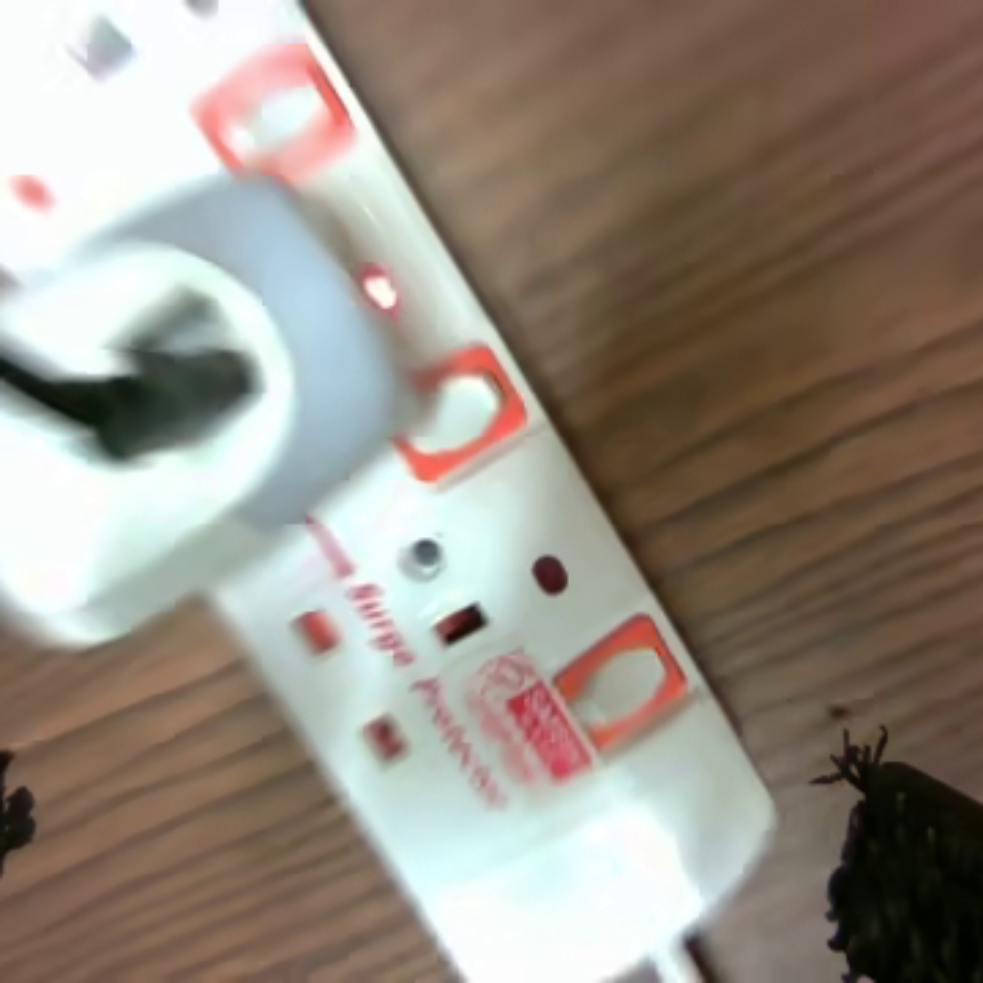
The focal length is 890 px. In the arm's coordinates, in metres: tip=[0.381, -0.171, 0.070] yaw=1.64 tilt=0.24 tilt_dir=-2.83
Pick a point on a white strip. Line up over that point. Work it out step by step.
White strip: at (492, 681)
Where the gripper would land: (450, 630)
Offset right in the image ≈ 0.006 m
Offset up in the image ≈ -0.008 m
Image right, in the arm's axes = (cos(yaw), sin(yaw)) = (cos(1.64), sin(1.64)) = (-0.069, 0.998)
Image up, in the arm's axes = (-sin(yaw), cos(yaw)) = (-0.998, -0.069)
Move = offset right × image right + offset up × image up = 0.006 × (-0.069, 0.998) + (-0.008) × (-0.998, -0.069) = (0.008, 0.007) m
New position = tip + move = (0.381, -0.171) + (0.008, 0.007) = (0.389, -0.164) m
Distance to move = √(0.008² + 0.007²) = 0.011 m
Lined up before moving (within 0.02 m)? 0.011 < 0.02, so yes
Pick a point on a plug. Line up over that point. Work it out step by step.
Plug: at (124, 410)
Where the gripper would land: (450, 630)
Offset right in the image ≈ -0.032 m
Offset up in the image ≈ 0.042 m
Image right, in the arm's axes = (cos(yaw), sin(yaw)) = (cos(1.64), sin(1.64)) = (-0.069, 0.998)
Image up, in the arm's axes = (-sin(yaw), cos(yaw)) = (-0.998, -0.069)
Move = offset right × image right + offset up × image up = -0.032 × (-0.069, 0.998) + 0.042 × (-0.998, -0.069) = (-0.040, -0.035) m
New position = tip + move = (0.381, -0.171) + (-0.040, -0.035) = (0.341, -0.206) m
Distance to move = √((-0.040)² + (-0.035)²) = 0.053 m
Lined up before moving (within 0.02 m)? 0.053 ≥ 0.02, so no
